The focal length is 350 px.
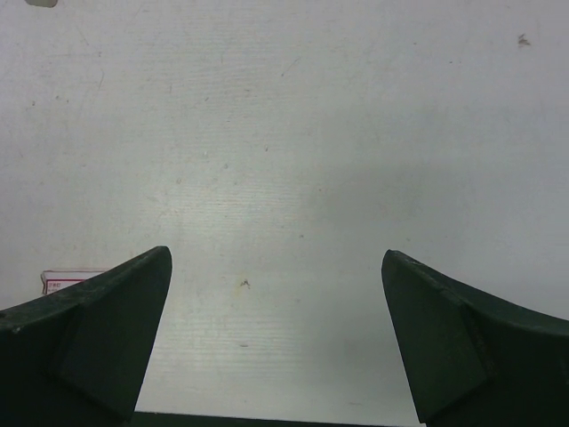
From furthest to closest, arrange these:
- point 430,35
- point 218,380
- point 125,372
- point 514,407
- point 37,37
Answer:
1. point 37,37
2. point 430,35
3. point 218,380
4. point 125,372
5. point 514,407

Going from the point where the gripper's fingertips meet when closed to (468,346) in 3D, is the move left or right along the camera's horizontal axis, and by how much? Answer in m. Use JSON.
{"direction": "right", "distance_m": 0.047}

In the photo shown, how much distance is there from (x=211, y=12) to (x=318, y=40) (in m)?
0.104

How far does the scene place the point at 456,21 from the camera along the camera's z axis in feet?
0.992

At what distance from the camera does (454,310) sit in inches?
3.47

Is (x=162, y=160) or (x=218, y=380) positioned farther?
(x=162, y=160)

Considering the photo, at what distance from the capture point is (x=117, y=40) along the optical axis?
1.066ft

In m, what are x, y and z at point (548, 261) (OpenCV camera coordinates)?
(0.209, 0.039, 0.272)

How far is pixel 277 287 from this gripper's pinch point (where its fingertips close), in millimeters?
143

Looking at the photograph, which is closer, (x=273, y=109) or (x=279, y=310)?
(x=279, y=310)

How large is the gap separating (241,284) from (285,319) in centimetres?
4.6

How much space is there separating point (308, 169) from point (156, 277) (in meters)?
0.188

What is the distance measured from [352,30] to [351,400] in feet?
1.019

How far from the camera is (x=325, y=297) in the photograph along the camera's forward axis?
28.2cm

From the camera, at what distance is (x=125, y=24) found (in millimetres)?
326

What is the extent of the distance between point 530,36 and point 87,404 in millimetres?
388

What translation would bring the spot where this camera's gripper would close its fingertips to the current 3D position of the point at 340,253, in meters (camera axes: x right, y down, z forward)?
(0.050, 0.015, 0.136)

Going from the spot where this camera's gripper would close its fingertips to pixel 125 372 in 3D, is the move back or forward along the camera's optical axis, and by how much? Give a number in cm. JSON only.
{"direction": "back", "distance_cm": 4.3}

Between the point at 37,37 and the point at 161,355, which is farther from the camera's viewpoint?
the point at 37,37

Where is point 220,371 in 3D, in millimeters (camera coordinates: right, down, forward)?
(-51, 129, 282)

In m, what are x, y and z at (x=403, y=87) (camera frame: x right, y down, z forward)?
(0.103, -0.107, 0.299)

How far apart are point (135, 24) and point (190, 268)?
0.234 meters

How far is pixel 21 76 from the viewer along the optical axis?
12.92 inches

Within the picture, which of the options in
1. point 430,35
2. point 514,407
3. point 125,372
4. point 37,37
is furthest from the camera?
point 37,37

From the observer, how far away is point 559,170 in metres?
0.280

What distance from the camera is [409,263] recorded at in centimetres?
12.2

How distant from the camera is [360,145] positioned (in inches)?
11.62
